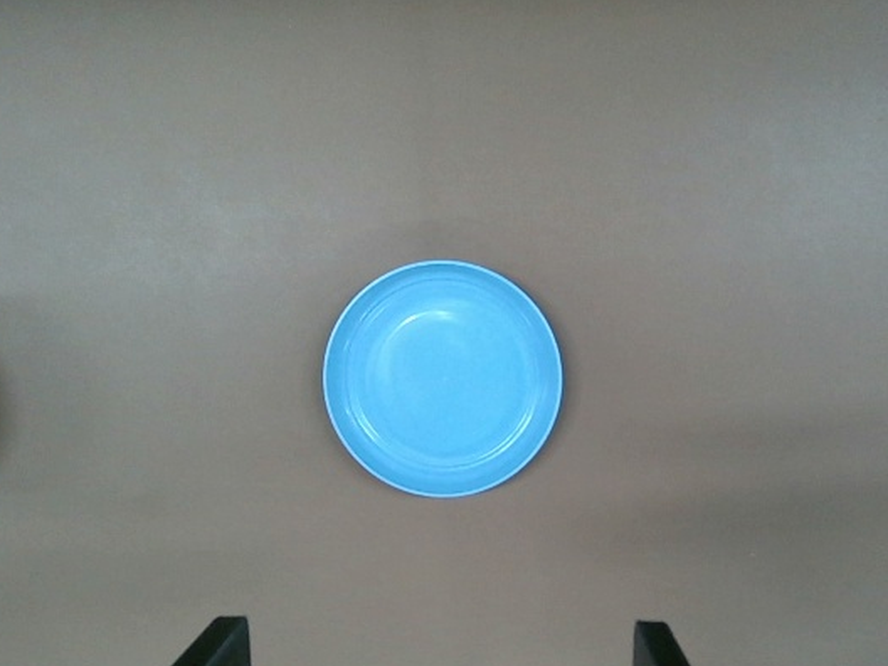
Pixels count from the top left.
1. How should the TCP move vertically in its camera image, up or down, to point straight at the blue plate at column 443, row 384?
up
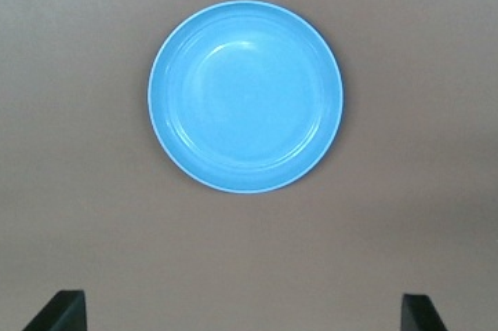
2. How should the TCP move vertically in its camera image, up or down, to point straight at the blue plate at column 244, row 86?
up
